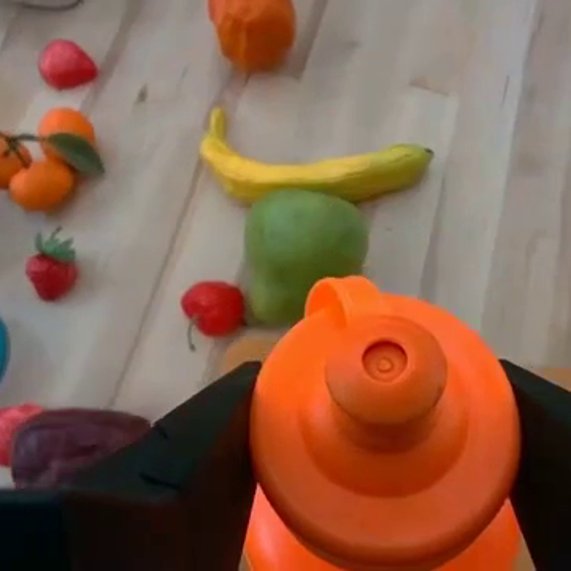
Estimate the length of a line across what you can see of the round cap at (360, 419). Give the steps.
Actual span ≈ 4.4 cm
Edges: (267, 359), (498, 509)
Span in the image = √((498 - 267)² + (509 - 359)²) = 275 px
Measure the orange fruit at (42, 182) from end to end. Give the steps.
Actual span ≈ 3.6 cm
Edges: (42, 160), (42, 210)
Span in the image = 210 - 160 = 50 px
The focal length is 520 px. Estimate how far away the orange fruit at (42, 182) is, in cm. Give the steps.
Depth = focal length · actual span / span in the image = 520 · 3.6 / 50 = 37.4 cm
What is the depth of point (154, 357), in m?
0.36
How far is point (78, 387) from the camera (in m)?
0.35
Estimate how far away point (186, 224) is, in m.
0.39
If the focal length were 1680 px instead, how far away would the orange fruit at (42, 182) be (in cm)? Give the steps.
Depth = focal length · actual span / span in the image = 1680 · 3.6 / 50 = 121.0 cm
